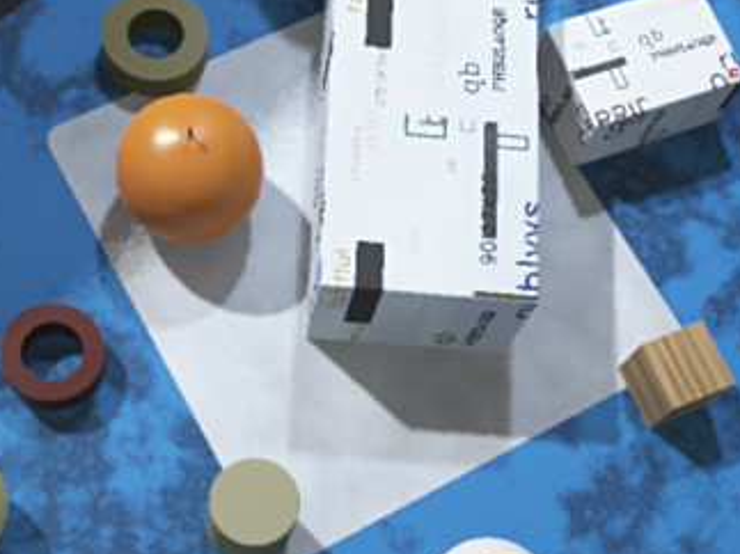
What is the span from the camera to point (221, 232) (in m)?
0.689

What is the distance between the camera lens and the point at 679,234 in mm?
764

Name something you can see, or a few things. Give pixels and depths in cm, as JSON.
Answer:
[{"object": "box", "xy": [635, 74], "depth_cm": 74.3}, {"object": "cube", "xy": [676, 374], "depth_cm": 69.0}]

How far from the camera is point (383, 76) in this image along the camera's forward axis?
688 mm

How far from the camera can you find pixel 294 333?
2.330 ft
